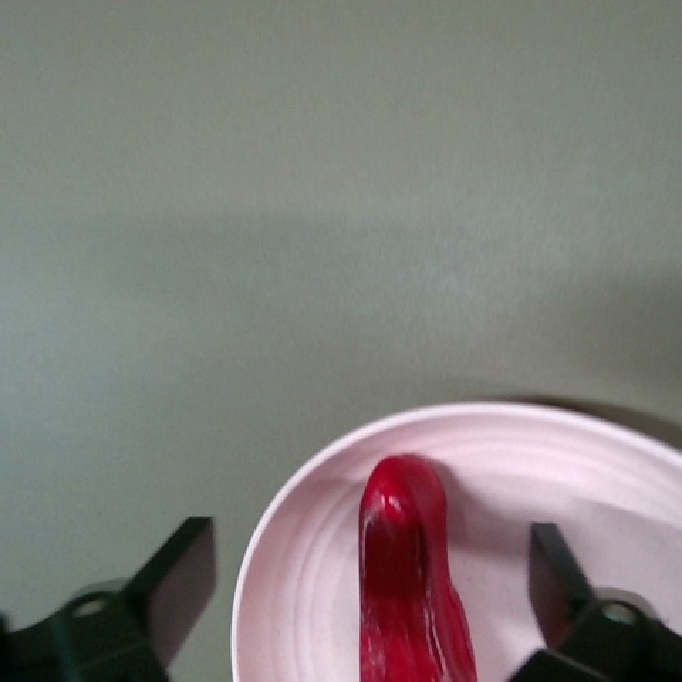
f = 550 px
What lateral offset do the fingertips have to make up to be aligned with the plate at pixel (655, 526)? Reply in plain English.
Estimate: 3.1 inches to the right.
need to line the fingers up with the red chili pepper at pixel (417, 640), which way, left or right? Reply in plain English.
Right.
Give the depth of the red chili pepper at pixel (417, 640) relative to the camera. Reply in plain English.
It's roughly 5.9 inches from the lens.
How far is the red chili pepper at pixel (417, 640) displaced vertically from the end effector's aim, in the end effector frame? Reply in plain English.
0.7 inches down in the tool frame.
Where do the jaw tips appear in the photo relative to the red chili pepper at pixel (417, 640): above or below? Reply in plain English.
In the photo, the jaw tips are above the red chili pepper at pixel (417, 640).
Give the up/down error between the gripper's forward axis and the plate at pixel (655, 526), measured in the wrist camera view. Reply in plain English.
The plate at pixel (655, 526) is 0.5 inches up.
